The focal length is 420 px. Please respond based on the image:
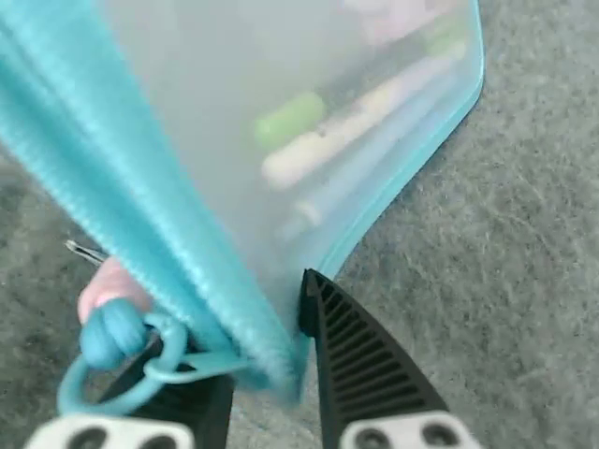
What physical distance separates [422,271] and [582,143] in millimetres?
115

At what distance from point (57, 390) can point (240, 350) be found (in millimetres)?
143

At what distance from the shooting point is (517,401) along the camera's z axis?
0.21 meters

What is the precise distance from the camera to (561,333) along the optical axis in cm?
21.9

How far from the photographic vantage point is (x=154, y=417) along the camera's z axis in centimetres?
7.9

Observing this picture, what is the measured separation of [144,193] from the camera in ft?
0.24

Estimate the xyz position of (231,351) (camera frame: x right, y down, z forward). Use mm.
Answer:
(-18, 29, 98)

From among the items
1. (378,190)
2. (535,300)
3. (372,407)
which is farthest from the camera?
(535,300)

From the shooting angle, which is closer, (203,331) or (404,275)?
(203,331)

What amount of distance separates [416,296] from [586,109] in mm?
143

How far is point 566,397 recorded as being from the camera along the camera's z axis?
0.22m

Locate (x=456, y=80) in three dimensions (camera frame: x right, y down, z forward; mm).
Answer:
(72, -71, 208)

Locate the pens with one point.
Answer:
[318, 150]

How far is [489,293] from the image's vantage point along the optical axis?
0.22m

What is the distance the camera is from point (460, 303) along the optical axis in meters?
0.21

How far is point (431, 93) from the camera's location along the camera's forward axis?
203 mm

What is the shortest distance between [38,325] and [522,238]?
238 millimetres

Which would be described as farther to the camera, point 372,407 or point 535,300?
point 535,300
